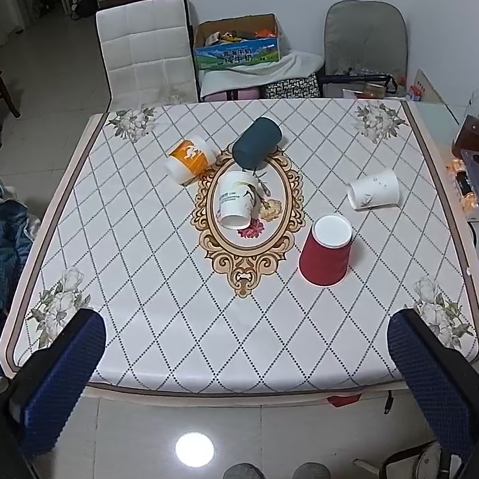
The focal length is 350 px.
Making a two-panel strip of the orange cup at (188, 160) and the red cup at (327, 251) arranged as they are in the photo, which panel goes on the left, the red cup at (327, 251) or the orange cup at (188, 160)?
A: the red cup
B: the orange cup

B

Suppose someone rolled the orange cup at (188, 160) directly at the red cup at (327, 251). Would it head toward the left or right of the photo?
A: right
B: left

A

